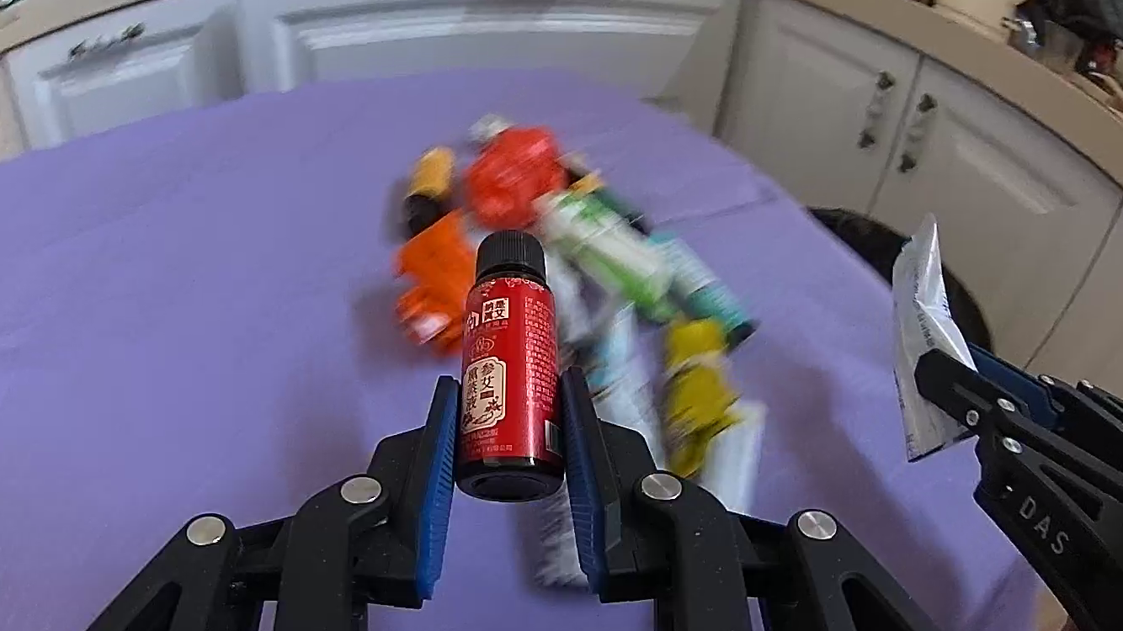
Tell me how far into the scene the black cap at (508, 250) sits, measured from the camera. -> 13.8 cm
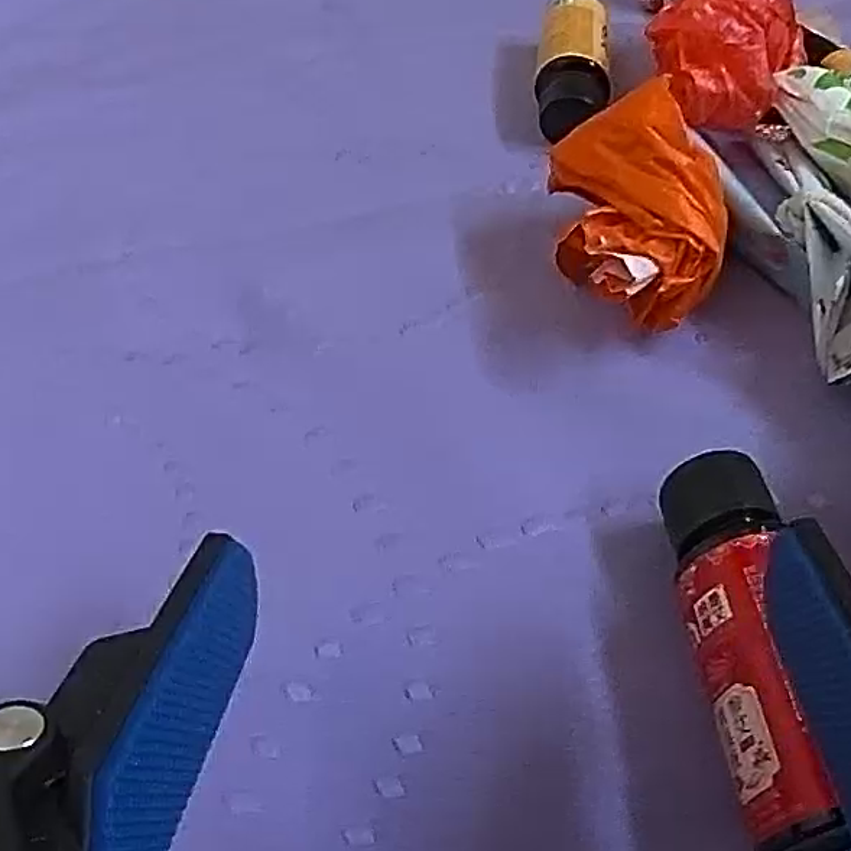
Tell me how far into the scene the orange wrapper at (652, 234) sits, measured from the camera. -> 18.6 cm
